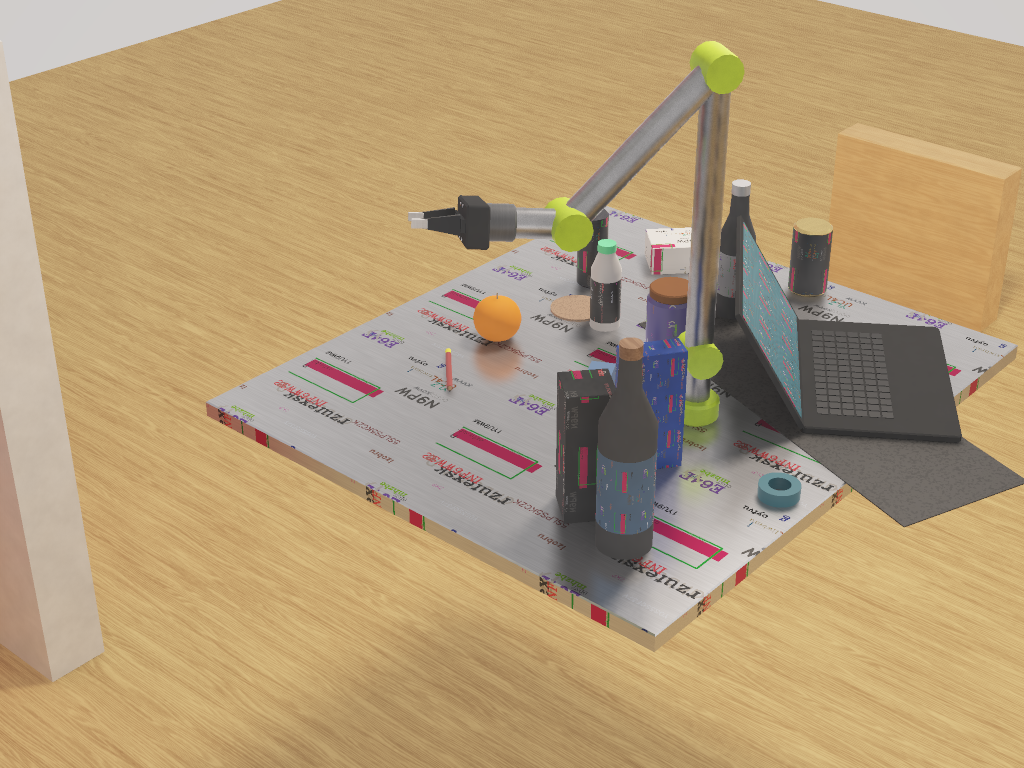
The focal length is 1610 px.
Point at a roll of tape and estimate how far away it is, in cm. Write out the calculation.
Position in the image: (778, 496)
Opposite edges: (758, 490), (800, 490)
Span in pixels = 800 − 758 = 42 px
Actual span ≈ 5.7 cm
Distance = focal length × actual span / span in pixels = 1610 × 5.7 / 42 = 218.5 cm
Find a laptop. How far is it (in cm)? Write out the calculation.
Position in the image: (844, 363)
Opposite edges: (735, 303), (960, 431)
Span in pixels = √((960 − 735)² + (431 − 303)²) = 259 px
Actual span ≈ 38.5 cm
Distance = focal length × actual span / span in pixels = 1610 × 38.5 / 259 = 239.3 cm
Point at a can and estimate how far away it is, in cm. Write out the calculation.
Position in the image: (810, 257)
Opposite edges: (806, 296), (814, 218)
Span in pixels = √((814 − 806)² + (296 − 218)²) = 78 px
Actual span ≈ 13.4 cm
Distance = focal length × actual span / span in pixels = 1610 × 13.4 / 78 = 276.6 cm
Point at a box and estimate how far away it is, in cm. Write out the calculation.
Position in the image: (579, 440)
Opposite edges: (583, 521), (586, 370)
Span in pixels = √((586 − 583)² + (521 − 370)²) = 151 px
Actual span ≈ 20.9 cm
Distance = focal length × actual span / span in pixels = 1610 × 20.9 / 151 = 222.8 cm
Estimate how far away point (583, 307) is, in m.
2.700
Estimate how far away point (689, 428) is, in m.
2.373
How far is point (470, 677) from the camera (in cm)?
331.3
